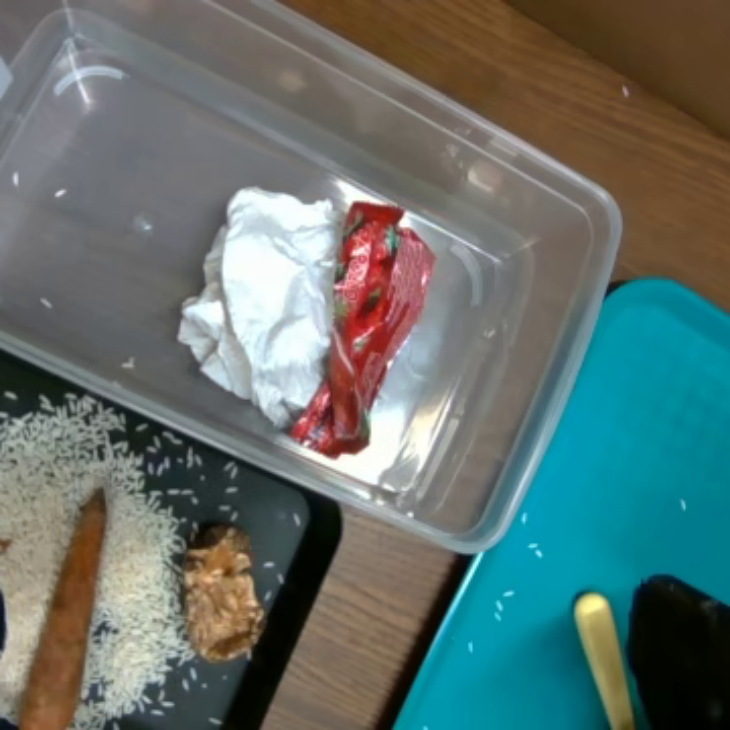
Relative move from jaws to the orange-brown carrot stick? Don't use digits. left: five inches; down: nine inches; forward: six inches
